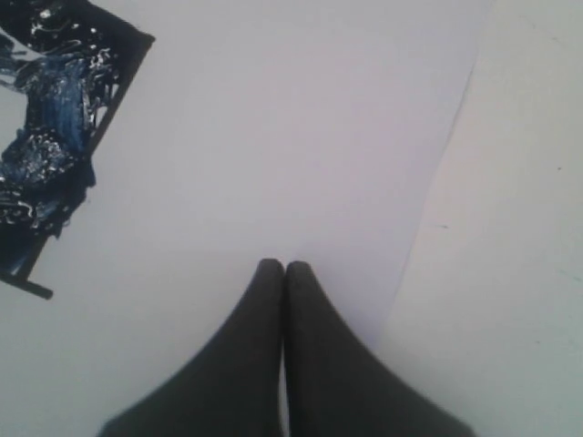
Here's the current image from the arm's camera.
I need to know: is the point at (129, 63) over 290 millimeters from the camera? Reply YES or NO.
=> NO
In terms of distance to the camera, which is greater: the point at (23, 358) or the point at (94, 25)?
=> point at (94, 25)
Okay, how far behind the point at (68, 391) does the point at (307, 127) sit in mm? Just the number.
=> 23
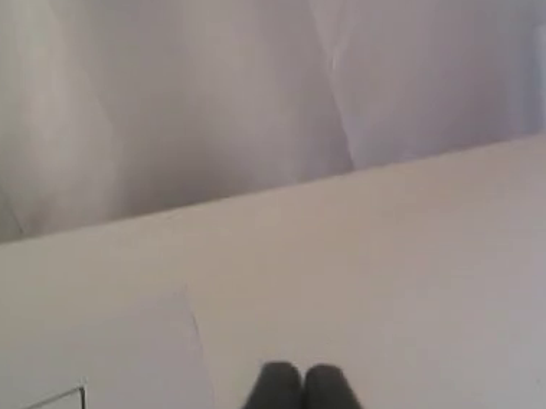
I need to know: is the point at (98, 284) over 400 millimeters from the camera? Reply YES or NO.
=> YES
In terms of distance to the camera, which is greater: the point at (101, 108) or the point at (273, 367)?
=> point at (101, 108)
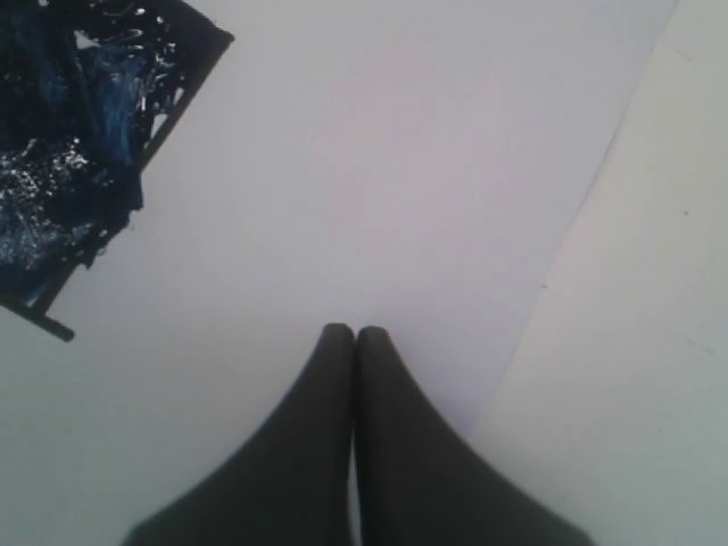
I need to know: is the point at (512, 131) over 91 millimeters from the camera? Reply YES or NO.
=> YES
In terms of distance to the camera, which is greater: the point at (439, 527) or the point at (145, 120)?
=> point at (145, 120)
